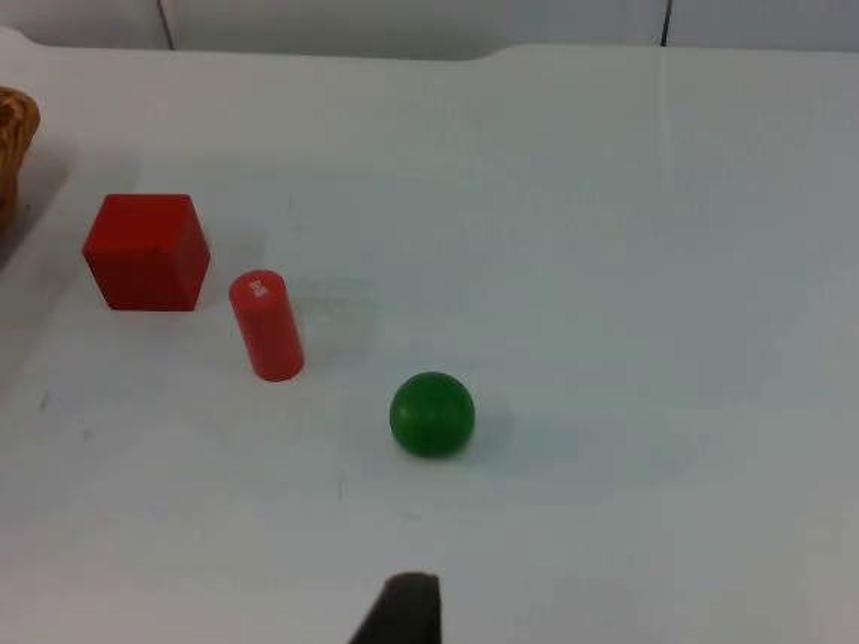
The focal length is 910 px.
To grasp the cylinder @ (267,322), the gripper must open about 2.9 cm.
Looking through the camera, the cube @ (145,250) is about 51.0 cm away.
